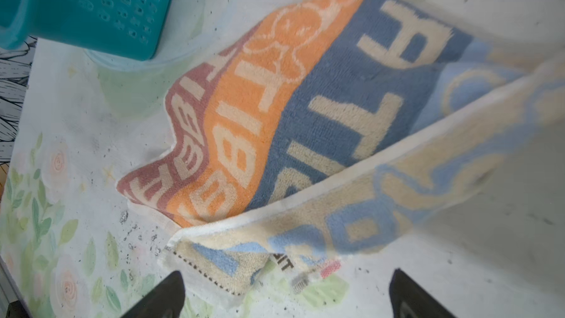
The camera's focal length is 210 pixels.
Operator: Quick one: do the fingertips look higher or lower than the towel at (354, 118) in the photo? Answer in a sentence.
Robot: In the photo, the fingertips appear lower than the towel at (354, 118).
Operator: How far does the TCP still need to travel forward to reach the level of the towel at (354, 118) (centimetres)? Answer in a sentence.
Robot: Projected onto the approach axis, the distance from the fingertips to the towel at (354, 118) comes to 5.7 centimetres.
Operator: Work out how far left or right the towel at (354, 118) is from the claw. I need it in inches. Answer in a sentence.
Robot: To line the gripper up with the towel at (354, 118), it needs to move 1.6 inches to the right.
